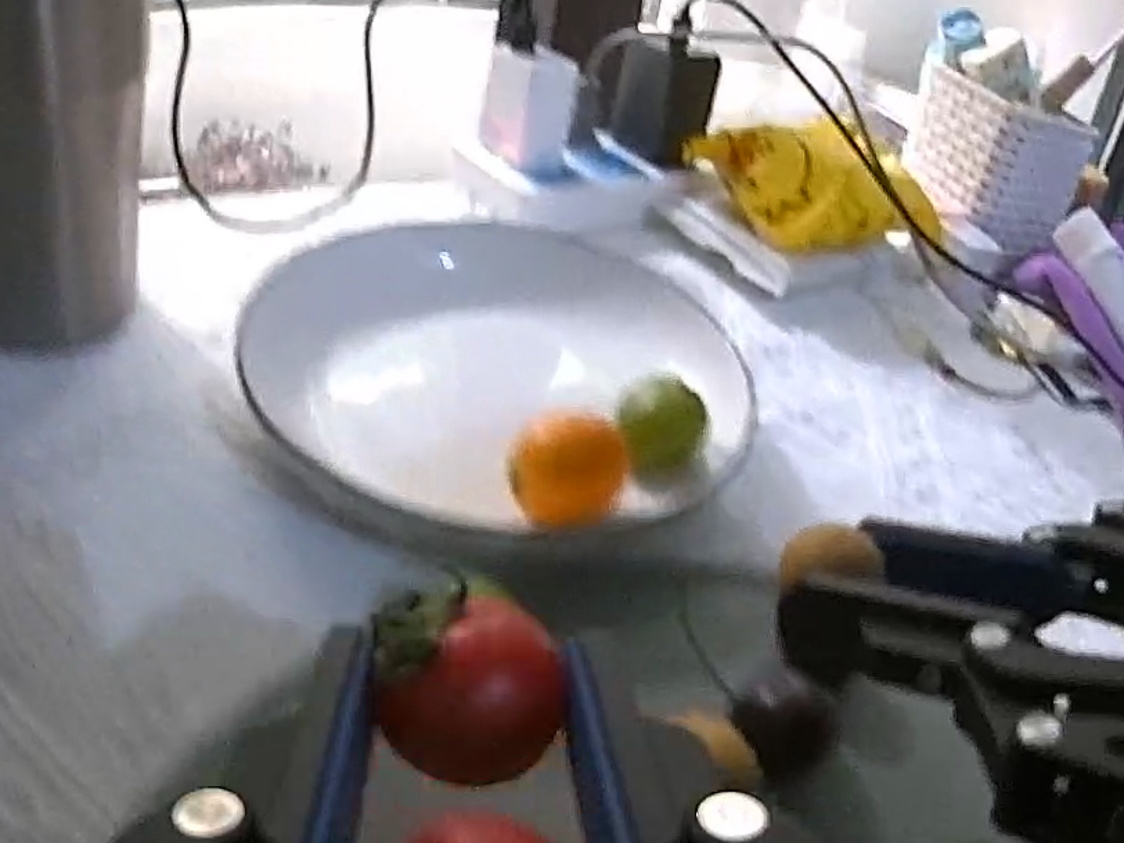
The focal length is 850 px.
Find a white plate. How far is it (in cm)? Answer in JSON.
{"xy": [395, 355], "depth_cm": 31.2}
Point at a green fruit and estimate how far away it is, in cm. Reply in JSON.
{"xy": [663, 417], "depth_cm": 26.5}
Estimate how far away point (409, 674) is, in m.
0.108
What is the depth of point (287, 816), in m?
0.078
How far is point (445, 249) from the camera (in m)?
0.344
